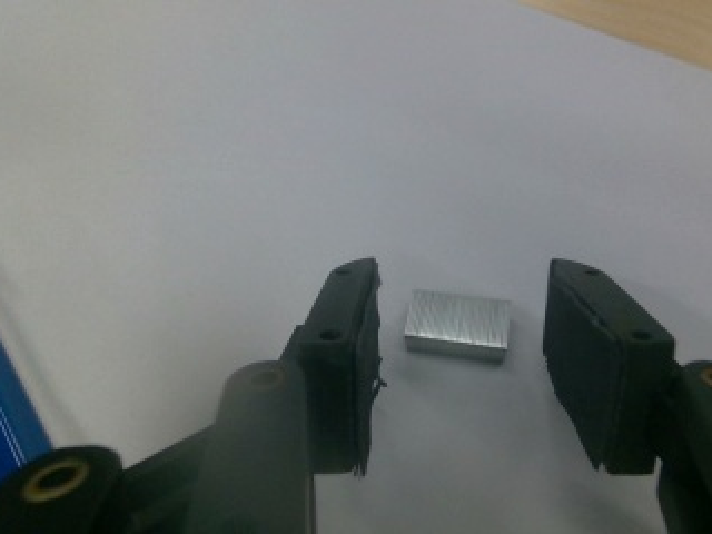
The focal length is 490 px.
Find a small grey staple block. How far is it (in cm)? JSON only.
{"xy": [457, 325], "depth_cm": 11.3}
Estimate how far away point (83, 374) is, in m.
0.120
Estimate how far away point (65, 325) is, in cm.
12.8
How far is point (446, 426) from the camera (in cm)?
10.8
